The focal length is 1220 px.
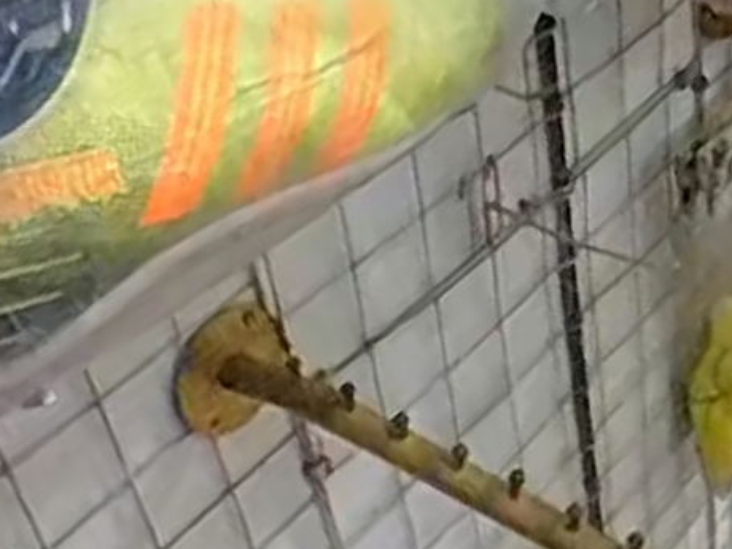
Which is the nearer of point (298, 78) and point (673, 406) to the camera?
point (298, 78)

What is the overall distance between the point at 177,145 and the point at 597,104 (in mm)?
548

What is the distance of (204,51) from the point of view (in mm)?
330

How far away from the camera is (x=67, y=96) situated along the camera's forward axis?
304 millimetres

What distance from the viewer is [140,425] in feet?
2.021

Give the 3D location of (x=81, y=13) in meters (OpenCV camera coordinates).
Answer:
(-0.066, -0.063, 0.308)

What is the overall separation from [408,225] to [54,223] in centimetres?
42.5

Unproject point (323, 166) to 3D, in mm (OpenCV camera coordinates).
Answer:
(-11, -31, 358)

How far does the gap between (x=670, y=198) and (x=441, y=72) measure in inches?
22.29

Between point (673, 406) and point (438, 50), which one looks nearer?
point (438, 50)

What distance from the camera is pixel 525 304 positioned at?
0.827 meters

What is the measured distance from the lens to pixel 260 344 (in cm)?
65.5

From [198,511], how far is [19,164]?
0.392 m

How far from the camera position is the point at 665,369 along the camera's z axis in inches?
40.17

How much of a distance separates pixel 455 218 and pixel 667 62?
253mm

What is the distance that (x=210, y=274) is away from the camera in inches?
13.78

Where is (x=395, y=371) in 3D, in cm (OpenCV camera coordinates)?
(1.9, 5.8, 74.5)

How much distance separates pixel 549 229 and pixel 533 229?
0.071 ft

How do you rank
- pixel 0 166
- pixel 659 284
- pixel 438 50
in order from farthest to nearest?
1. pixel 659 284
2. pixel 438 50
3. pixel 0 166

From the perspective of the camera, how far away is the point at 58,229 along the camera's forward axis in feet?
1.001

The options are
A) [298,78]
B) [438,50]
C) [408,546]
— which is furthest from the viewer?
[408,546]

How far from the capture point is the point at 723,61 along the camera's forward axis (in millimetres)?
950

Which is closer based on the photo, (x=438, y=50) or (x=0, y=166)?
(x=0, y=166)
